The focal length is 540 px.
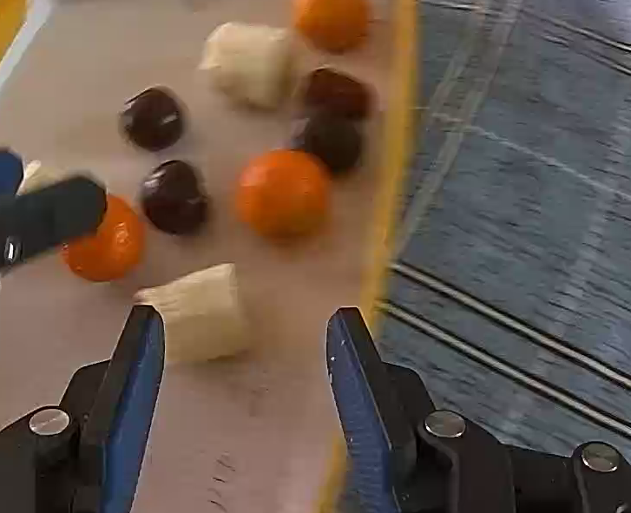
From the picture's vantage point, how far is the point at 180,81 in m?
0.244

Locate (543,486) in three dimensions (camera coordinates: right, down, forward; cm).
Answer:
(3.8, 3.8, 7.5)

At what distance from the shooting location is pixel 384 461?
7.8cm

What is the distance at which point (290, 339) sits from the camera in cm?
19.0

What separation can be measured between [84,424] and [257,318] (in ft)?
0.384

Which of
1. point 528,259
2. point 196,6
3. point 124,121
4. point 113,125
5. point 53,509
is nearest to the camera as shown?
point 53,509

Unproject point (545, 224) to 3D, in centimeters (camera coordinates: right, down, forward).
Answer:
(9.1, -1.0, 19.6)

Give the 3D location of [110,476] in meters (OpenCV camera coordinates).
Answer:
(-0.029, 0.034, 0.071)

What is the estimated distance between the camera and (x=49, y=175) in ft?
0.658

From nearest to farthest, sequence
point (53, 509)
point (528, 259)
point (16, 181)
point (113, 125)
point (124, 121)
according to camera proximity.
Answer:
point (53, 509)
point (16, 181)
point (528, 259)
point (124, 121)
point (113, 125)

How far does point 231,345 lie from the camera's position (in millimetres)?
176

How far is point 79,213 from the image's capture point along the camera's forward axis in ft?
0.460

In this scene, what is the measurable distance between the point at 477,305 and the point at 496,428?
4.5 cm

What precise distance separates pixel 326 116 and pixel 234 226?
0.056 metres

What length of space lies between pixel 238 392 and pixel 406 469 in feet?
0.382

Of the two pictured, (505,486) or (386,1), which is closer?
(505,486)

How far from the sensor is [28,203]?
125 mm

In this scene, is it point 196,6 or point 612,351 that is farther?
point 196,6

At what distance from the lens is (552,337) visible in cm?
17.9

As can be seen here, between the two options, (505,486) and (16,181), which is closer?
(505,486)

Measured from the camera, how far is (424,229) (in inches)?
8.01

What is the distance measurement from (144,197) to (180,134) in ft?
0.136

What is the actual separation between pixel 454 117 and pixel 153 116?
13.0cm
